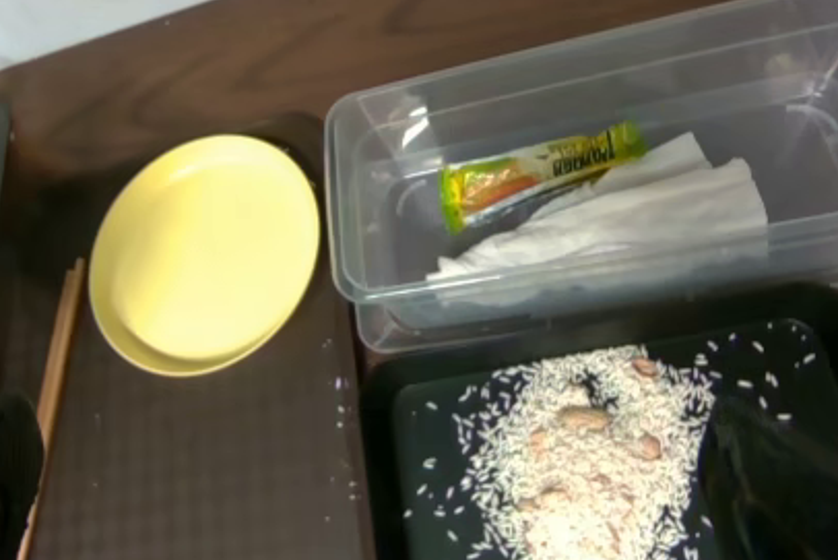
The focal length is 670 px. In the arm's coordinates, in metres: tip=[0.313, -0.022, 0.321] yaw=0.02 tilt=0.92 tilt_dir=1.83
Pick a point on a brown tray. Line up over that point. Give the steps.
Brown tray: pixel (205, 490)
Going straight down, the gripper lands at: (539, 516)
Gap right in the image ≈ -0.210 m
Gap up in the image ≈ 0.016 m
Image right, in the arm's axes = (cos(yaw), sin(yaw)) = (cos(0.02), sin(0.02)) = (1.000, 0.020)
Image up, in the arm's axes = (-sin(yaw), cos(yaw)) = (-0.020, 1.000)
Move = gap right × image right + gap up × image up = -0.210 × (1.000, 0.020) + 0.016 × (-0.020, 1.000) = (-0.210, 0.012) m
Target = tip + move = (0.313, -0.022) + (-0.210, 0.012) = (0.103, -0.010) m
Distance to move = √((-0.210)² + 0.012²) = 0.210 m
Already lined up (within 0.02 m)? 0.210 ≥ 0.02, so no
